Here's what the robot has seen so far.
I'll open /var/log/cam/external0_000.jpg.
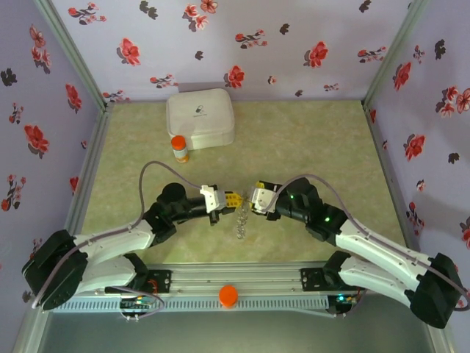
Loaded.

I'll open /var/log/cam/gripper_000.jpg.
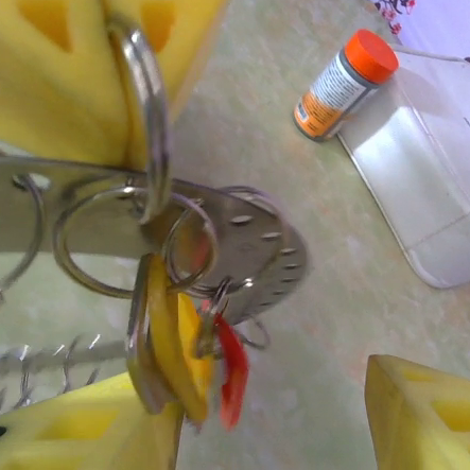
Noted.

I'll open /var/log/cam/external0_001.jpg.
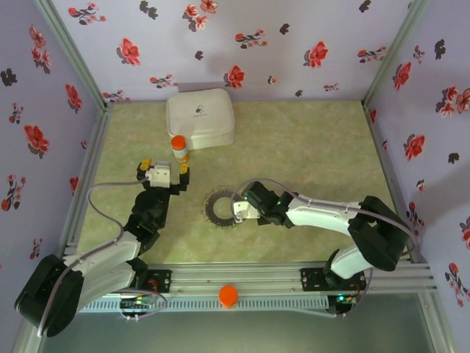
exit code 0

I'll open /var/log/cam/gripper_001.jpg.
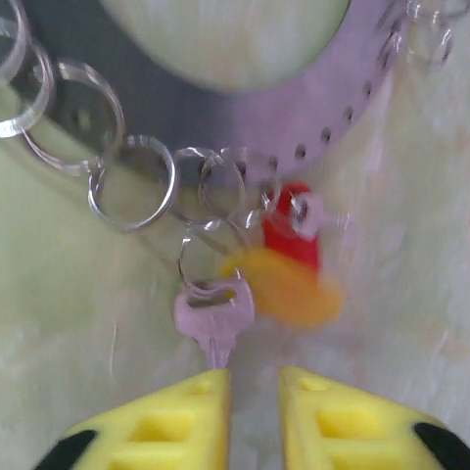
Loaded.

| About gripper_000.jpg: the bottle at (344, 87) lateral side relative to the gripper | Right |
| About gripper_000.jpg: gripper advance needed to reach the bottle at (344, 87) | 33.5 centimetres |
